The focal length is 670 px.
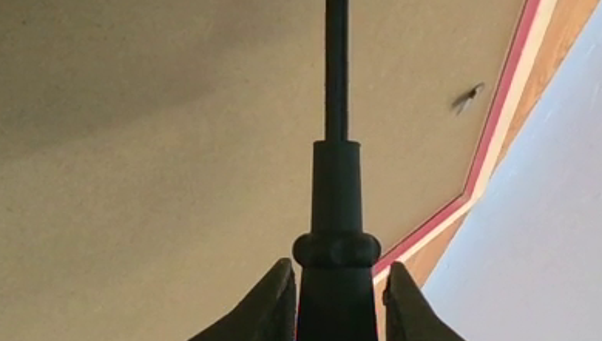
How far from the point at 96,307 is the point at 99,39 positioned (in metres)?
0.112

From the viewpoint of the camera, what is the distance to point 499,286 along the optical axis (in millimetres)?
531

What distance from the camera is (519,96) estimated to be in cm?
35.4

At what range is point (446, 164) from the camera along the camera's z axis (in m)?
0.372

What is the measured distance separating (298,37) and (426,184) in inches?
8.02

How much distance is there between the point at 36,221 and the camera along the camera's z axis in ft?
0.574

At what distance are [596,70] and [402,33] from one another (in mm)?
228

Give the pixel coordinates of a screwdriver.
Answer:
(335,47)

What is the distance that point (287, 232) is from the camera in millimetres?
287

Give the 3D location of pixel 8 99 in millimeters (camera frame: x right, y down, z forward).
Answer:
(-59, -14, 142)

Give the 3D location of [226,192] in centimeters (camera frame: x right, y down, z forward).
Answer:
(-2.5, 0.7, 22.9)

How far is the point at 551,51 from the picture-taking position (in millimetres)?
363

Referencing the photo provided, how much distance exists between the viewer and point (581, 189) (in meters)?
0.440

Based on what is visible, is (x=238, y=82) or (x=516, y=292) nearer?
(x=238, y=82)

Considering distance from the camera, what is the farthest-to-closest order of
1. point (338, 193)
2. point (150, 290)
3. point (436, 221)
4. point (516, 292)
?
1. point (516, 292)
2. point (436, 221)
3. point (150, 290)
4. point (338, 193)

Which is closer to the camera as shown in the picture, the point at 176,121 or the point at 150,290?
the point at 176,121

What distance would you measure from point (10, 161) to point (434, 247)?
39.8cm

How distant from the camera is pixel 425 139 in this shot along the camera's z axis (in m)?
0.325
